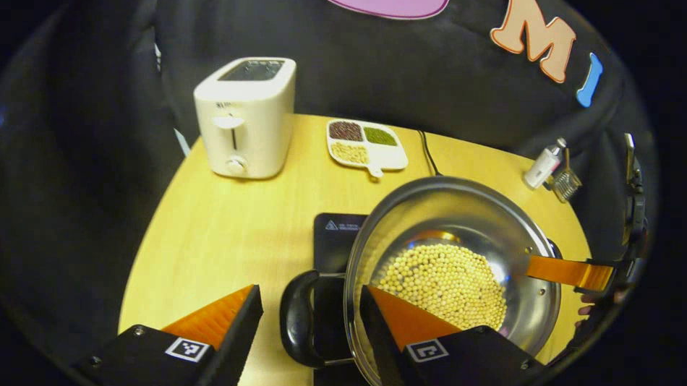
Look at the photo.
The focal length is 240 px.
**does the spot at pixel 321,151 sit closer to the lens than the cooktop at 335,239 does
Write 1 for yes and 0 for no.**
0

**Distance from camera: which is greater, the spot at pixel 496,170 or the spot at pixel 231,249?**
the spot at pixel 496,170

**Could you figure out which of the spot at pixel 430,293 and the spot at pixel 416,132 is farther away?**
the spot at pixel 416,132

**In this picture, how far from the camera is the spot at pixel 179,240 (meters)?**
0.228 metres

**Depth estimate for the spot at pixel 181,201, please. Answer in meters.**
0.265 metres

